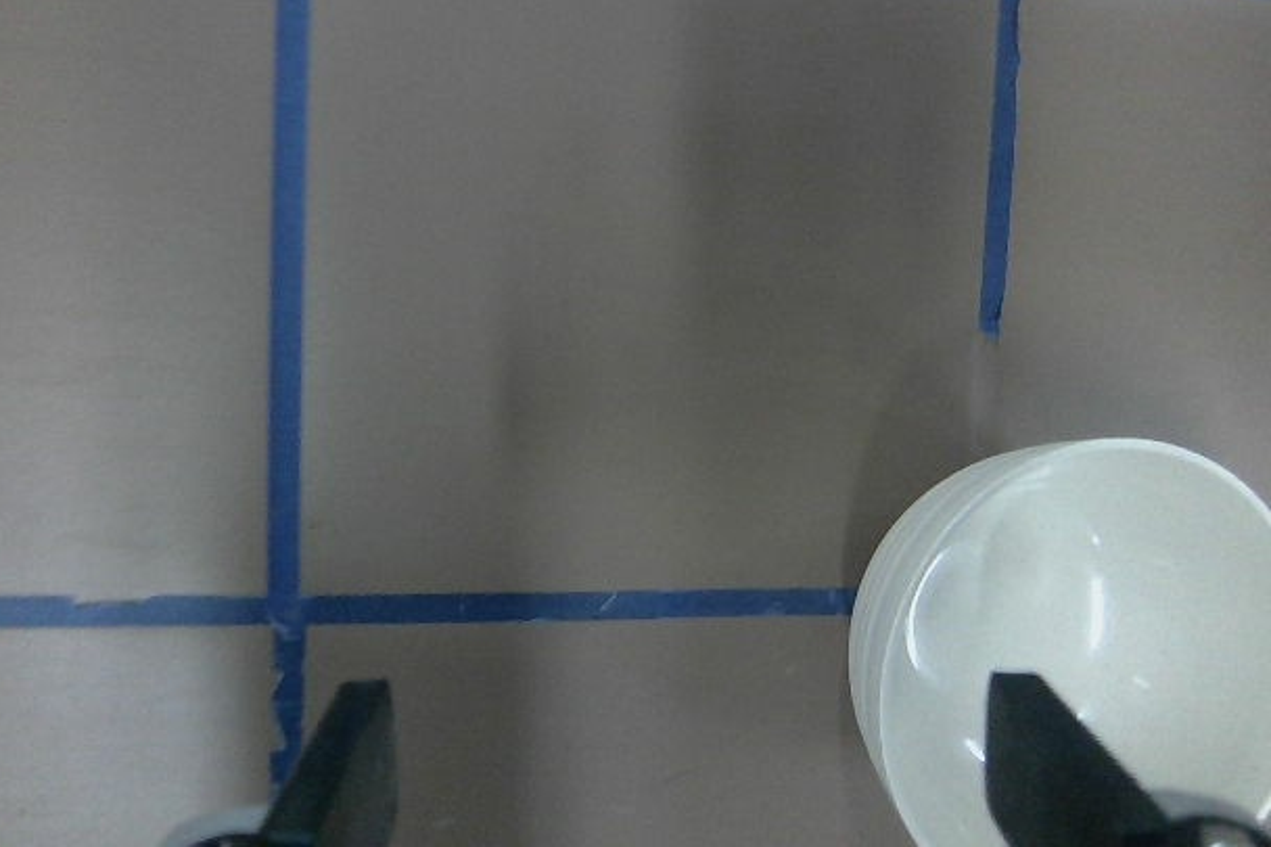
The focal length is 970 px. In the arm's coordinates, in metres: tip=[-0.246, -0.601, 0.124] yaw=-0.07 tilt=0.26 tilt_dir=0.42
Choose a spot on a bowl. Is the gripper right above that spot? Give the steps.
Bowl: at (1100, 565)
Where the gripper would land: (534, 529)
Gap right in the image ≈ 0.209 m
Gap up in the image ≈ -0.024 m
Image right, in the arm's axes = (cos(yaw), sin(yaw)) = (cos(-0.07), sin(-0.07)) = (0.998, -0.070)
Image up, in the arm's axes = (-sin(yaw), cos(yaw)) = (0.070, 0.998)
Move = gap right * image right + gap up * image up = 0.209 * (0.998, -0.070) + (-0.024) * (0.070, 0.998) = (0.207, -0.039) m
New position = tip + move = (-0.246, -0.601) + (0.207, -0.039) = (-0.039, -0.640) m
Distance to move = sqrt(0.207^2 + (-0.039)^2) = 0.211 m
Lined up (within 0.02 m)? 0.211 >= 0.02, so no
